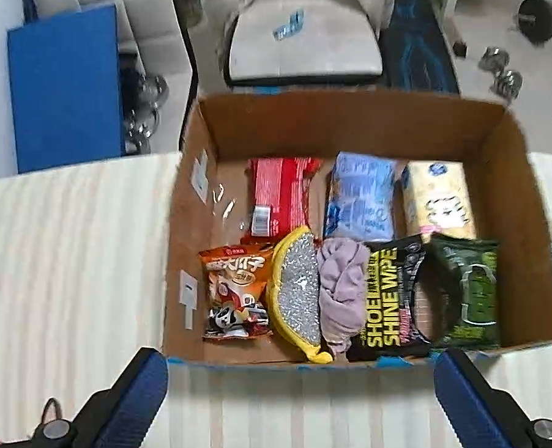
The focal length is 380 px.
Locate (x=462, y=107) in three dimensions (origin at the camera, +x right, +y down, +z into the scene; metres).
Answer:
(0.222, -0.145, 0.400)

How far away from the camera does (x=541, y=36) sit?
5.018 ft

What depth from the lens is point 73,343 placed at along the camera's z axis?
43.9 cm

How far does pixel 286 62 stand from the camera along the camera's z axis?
1.030m

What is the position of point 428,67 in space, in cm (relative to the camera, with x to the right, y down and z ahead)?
(60.8, -64.9, 135.1)

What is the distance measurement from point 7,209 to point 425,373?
2.264 ft

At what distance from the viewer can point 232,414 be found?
0.393 m

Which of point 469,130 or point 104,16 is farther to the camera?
point 104,16

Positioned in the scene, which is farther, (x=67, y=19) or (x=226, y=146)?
(x=67, y=19)

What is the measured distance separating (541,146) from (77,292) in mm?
1750

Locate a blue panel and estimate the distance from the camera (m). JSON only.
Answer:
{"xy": [67, 88], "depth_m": 0.838}

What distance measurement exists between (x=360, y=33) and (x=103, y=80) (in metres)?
0.773

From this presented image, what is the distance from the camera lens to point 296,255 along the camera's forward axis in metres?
0.412

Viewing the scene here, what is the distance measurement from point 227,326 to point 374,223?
0.209 meters

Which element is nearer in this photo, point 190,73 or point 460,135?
point 460,135

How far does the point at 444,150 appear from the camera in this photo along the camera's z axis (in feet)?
1.544

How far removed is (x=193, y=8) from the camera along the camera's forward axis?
5.785 feet

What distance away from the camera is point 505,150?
1.250 ft
